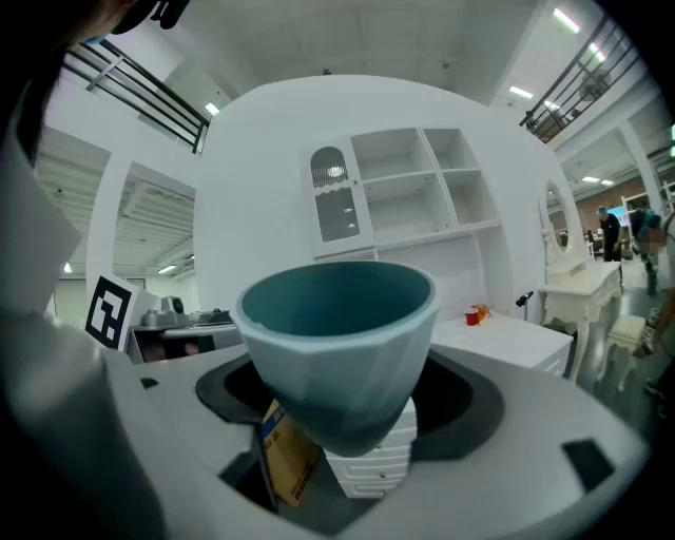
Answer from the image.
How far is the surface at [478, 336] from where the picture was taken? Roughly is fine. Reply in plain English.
About 0.56 m.

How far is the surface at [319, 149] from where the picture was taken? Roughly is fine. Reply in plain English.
0.75 m, roughly.

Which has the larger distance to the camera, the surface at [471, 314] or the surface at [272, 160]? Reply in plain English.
I think the surface at [272, 160].

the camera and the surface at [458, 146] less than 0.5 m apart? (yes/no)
no

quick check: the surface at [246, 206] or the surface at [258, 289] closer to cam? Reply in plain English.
The nearer one is the surface at [258, 289].

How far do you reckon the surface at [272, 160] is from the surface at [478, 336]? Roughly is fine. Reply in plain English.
It comes to 1.75 m.

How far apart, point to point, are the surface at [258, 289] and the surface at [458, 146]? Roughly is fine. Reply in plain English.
Roughly 1.24 m in a straight line.

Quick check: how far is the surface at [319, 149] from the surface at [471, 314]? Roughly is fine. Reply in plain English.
I'd say 1.20 m.

